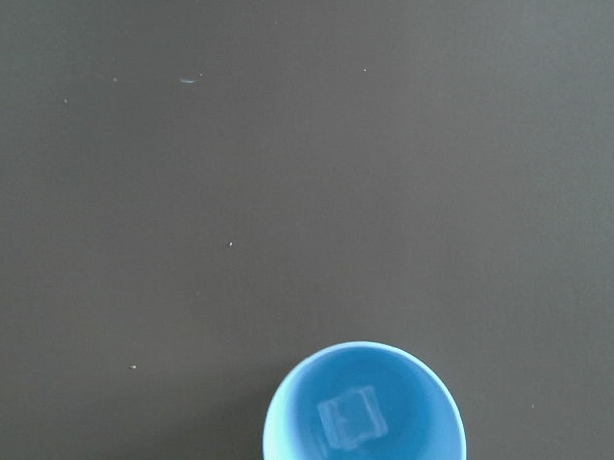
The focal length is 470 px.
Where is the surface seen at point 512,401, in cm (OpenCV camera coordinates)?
(10.8, 9.1, 24.5)

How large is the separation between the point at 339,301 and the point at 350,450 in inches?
3.10

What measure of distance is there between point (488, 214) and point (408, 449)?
133 mm

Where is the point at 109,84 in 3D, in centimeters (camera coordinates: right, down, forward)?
(-13.3, -9.8, 31.7)

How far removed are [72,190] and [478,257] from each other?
0.26 m

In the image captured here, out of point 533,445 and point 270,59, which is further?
point 270,59

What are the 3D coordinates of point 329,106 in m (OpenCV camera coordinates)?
(0.014, -0.076, 0.289)

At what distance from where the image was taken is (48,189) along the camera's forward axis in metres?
0.31

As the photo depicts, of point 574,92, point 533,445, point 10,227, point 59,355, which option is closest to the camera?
point 533,445

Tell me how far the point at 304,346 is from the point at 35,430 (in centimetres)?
17.3

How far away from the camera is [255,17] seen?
0.31 metres

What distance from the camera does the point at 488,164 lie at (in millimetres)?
268

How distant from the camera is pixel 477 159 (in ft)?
0.88

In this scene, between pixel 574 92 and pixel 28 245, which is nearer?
pixel 574 92

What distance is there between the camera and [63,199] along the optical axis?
30.8 centimetres

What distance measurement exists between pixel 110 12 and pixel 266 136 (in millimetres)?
149

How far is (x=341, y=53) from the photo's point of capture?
294 mm

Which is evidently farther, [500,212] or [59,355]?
[59,355]

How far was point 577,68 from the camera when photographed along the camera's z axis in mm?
268

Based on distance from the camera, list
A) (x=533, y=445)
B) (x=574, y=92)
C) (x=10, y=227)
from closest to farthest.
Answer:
1. (x=533, y=445)
2. (x=574, y=92)
3. (x=10, y=227)

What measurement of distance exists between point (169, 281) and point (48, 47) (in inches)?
7.58

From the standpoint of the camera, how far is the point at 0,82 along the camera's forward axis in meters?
0.33

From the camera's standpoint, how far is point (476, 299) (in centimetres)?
25.6
